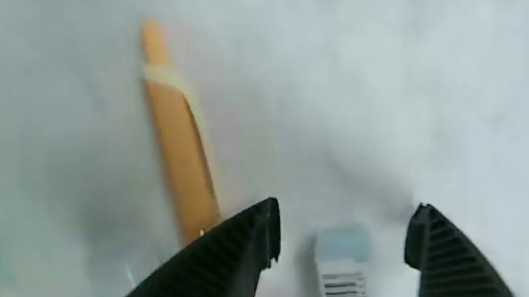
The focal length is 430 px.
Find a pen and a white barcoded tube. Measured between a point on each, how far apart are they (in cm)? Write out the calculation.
Pen: pixel (182, 152), depth ~ 13.0 cm
White barcoded tube: pixel (342, 295), depth ~ 14.0 cm
Gap in the image plane ~ 6.7 cm
Depth gap = 14.0 - 13.0 = 1.0 cm
Straight-line distance = sqrt(gap in the image plane**2 + depth gap**2) = sqrt(6.7**2 + 1.0**2) = 6.8 cm
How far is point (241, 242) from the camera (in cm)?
10.7
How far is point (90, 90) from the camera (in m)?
0.127
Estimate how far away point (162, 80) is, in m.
0.125
